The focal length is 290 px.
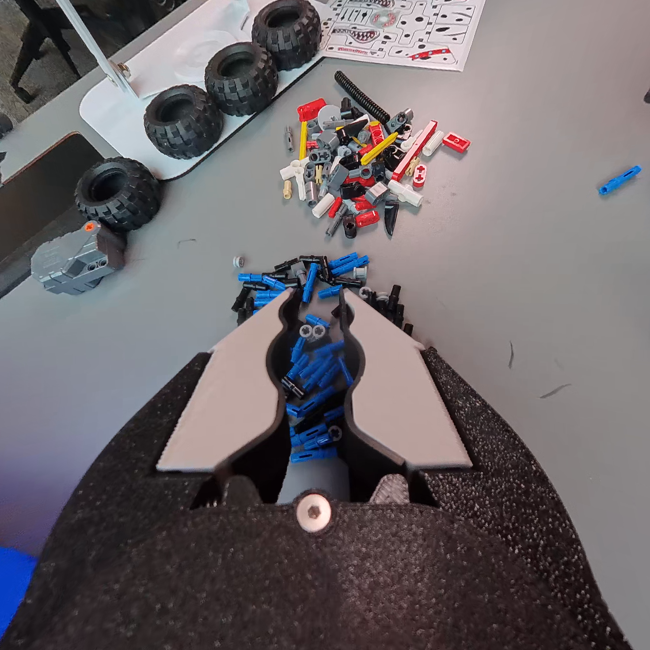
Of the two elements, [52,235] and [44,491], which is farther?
[52,235]

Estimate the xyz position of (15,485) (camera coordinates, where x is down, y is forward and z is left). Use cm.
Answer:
(9.3, 17.1, 17.8)

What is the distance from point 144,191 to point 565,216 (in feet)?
0.888

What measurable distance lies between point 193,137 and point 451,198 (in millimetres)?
185

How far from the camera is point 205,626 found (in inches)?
1.57

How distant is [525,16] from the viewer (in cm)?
22.7

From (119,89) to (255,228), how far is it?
191 mm

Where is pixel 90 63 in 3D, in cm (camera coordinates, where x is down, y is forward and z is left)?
(-140.0, 158.2, 125.4)

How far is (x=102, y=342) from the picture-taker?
0.194m

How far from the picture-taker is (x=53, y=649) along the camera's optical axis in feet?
0.126

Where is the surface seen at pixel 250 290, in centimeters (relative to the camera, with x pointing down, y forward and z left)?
(-2.2, 18.9, 4.7)

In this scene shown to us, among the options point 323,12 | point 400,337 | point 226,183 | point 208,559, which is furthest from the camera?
point 323,12

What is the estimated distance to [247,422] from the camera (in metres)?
0.072

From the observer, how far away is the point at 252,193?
0.215 m

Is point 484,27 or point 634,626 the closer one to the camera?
point 634,626

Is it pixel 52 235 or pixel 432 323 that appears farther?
pixel 52 235

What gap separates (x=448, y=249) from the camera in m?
0.177

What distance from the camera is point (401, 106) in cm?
21.9

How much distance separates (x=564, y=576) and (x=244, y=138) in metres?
0.285

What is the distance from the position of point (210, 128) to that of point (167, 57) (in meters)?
0.137

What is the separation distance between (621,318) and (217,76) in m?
0.298

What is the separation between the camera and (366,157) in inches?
7.42

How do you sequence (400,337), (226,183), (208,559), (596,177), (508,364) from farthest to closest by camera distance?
(226,183), (596,177), (508,364), (400,337), (208,559)
